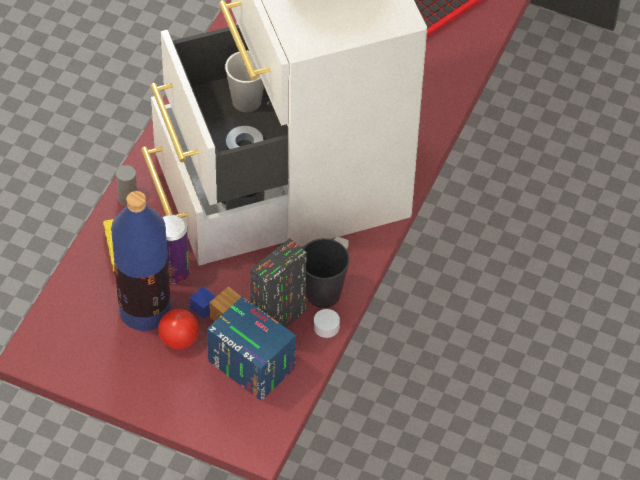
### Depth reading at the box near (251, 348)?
Approximately 3.7 m.

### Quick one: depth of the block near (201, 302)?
Approximately 3.8 m.

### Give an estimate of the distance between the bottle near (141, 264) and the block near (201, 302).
Approximately 0.2 m.

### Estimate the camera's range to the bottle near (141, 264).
Approximately 3.7 m.

